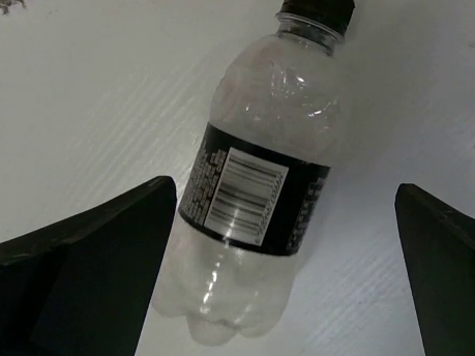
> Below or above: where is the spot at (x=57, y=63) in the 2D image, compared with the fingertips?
Above
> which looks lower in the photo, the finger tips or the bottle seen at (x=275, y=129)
The finger tips
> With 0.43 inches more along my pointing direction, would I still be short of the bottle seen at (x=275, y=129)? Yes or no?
Yes
